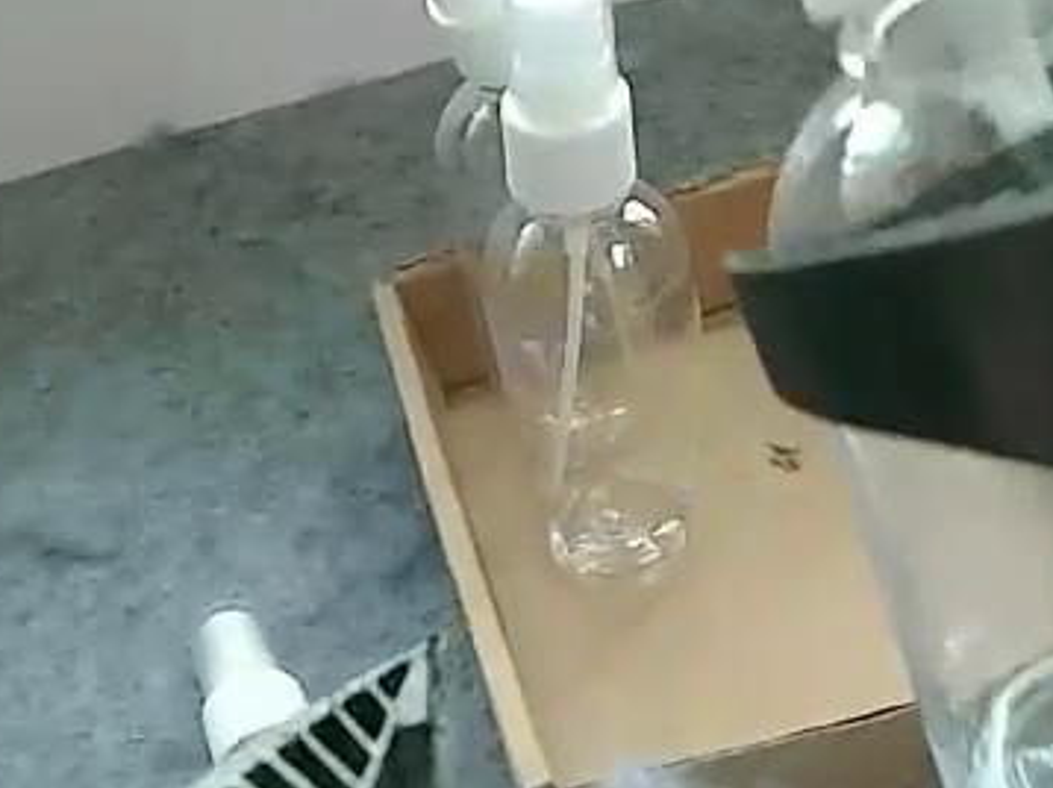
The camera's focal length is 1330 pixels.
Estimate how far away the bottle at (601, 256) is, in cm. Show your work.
Physical span: about 3.8 cm
Edges: (482, 278), (685, 242)
Apparent span = sqrt((685 - 482)^2 + (278 - 242)^2) = 206 px
Distance = focal length * physical span / apparent span = 1330 * 3.8 / 206 = 24.5 cm
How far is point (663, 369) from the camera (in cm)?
26.3
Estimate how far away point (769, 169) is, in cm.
33.0
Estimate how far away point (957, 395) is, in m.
0.084
